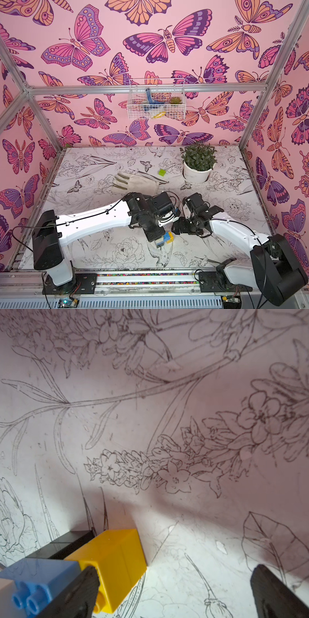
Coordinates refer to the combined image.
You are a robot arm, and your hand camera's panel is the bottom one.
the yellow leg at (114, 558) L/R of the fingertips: left
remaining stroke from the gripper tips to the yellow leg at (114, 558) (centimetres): 2
